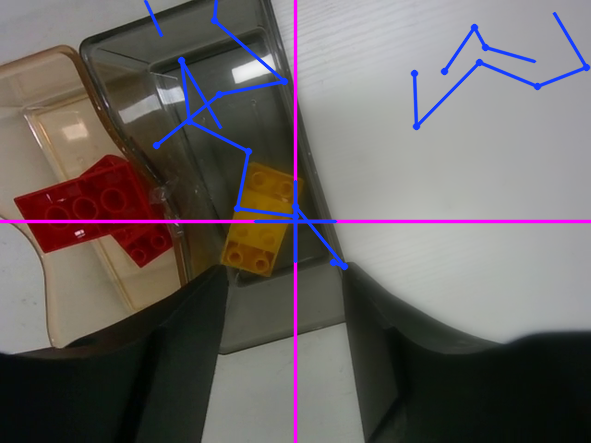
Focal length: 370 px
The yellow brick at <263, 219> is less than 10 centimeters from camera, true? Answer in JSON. {"estimate": false}
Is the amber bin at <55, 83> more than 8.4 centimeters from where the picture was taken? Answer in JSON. {"estimate": true}
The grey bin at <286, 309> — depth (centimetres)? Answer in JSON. {"estimate_cm": 21.1}
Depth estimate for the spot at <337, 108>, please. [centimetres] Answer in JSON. {"estimate_cm": 21.7}
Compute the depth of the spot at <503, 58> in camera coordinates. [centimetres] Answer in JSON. {"estimate_cm": 21.1}
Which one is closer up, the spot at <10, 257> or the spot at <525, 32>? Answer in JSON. {"estimate": "spot at <525, 32>"}
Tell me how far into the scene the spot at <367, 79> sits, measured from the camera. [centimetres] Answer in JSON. {"estimate_cm": 21.2}
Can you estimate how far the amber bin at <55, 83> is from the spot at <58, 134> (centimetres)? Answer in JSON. {"estimate_cm": 4.1}
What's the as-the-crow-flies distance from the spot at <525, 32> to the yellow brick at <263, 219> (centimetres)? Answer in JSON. {"estimate_cm": 18.4}
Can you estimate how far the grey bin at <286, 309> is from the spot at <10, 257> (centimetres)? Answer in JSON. {"estimate_cm": 18.9}
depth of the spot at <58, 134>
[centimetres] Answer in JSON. {"estimate_cm": 21.6}
